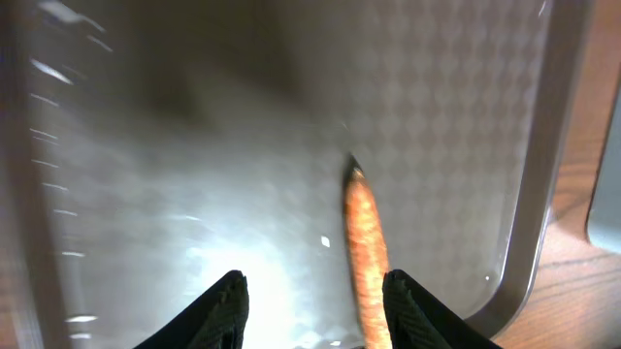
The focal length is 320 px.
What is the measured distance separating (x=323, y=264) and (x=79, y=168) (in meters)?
0.133

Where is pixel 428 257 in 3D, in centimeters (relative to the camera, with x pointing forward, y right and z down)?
(21.5, 7.9, 5.6)

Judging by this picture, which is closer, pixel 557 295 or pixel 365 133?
pixel 365 133

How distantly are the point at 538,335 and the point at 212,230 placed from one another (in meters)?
0.299

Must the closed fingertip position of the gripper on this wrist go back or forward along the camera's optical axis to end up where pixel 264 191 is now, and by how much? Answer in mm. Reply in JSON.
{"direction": "forward", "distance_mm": 71}

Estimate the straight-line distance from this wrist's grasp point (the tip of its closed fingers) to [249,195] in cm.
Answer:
8.0

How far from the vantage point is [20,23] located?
0.120 metres

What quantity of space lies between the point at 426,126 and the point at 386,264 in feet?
0.278

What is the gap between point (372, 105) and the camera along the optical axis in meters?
0.175

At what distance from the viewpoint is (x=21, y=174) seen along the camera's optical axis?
0.131m

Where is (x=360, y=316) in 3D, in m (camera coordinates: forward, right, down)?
(0.206, 0.031, 0.093)

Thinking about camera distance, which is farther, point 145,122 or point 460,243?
point 460,243

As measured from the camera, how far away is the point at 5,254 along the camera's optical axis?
0.451 ft

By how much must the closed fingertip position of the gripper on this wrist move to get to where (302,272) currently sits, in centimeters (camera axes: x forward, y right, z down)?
(9.0, -0.5, 2.4)

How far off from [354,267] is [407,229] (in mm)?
47

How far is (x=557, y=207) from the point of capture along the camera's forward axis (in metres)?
0.243

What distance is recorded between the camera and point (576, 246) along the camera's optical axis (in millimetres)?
264

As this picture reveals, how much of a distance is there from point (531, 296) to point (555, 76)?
0.579 feet

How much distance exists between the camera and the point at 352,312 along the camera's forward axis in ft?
0.668

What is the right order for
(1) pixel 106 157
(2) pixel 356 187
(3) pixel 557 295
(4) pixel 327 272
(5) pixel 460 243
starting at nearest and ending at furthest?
(1) pixel 106 157, (2) pixel 356 187, (4) pixel 327 272, (5) pixel 460 243, (3) pixel 557 295

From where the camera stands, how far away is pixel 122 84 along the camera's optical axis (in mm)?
135

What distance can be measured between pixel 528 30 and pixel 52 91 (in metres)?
0.258

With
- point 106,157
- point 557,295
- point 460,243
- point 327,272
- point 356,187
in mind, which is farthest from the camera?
point 557,295

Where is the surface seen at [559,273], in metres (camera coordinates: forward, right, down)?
(0.265, 0.210, 0.084)

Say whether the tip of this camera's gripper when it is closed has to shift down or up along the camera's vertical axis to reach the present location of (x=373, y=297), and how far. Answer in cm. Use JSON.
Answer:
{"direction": "down", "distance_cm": 3.6}

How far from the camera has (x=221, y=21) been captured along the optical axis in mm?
142
